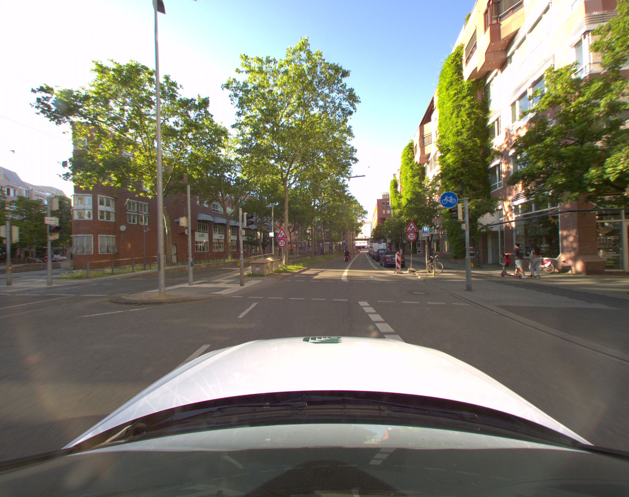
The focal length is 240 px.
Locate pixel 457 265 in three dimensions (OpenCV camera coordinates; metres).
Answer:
(11.49, 1.52, 19.52)

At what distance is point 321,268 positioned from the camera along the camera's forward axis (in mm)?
19562

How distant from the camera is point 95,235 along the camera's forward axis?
94.8ft

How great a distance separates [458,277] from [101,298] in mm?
14788

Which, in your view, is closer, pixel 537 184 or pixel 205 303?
pixel 205 303

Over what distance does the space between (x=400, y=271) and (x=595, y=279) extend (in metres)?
8.35

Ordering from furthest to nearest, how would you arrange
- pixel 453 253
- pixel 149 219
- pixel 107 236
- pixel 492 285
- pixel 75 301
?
pixel 149 219 > pixel 107 236 > pixel 453 253 > pixel 492 285 > pixel 75 301

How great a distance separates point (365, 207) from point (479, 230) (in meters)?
51.9

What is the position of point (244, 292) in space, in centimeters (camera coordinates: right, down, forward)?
(-273, 165, 862)

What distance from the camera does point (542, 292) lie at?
7.82 m

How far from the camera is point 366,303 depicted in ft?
22.1

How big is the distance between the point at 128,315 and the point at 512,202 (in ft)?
71.2

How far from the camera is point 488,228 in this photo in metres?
16.2

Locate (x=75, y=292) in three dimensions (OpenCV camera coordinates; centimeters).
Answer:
(-973, 181, 941)

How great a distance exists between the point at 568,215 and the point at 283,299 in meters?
15.3

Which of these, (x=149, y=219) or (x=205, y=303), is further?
(x=149, y=219)

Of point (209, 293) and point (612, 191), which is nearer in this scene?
point (209, 293)

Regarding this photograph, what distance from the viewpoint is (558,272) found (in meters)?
12.6

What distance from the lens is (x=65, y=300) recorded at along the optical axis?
26.1ft

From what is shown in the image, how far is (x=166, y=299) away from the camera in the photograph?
6942 millimetres

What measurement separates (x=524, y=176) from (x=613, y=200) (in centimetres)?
354

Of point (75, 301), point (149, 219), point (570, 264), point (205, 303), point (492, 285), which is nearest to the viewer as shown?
point (205, 303)

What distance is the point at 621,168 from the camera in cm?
728
